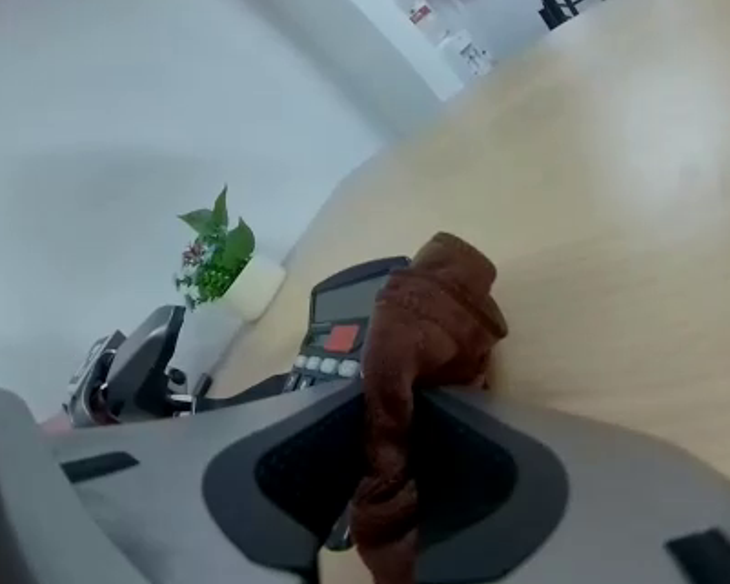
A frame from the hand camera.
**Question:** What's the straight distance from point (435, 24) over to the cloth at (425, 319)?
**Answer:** Approx. 208.0 cm.

